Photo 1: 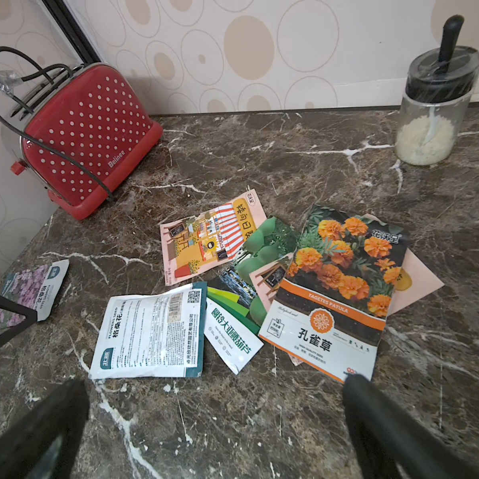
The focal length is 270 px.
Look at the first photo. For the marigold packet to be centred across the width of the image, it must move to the left.
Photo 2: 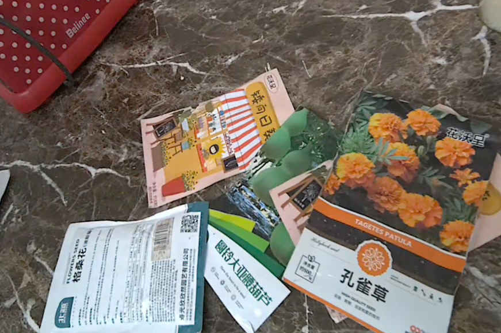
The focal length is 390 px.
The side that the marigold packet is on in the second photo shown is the right.
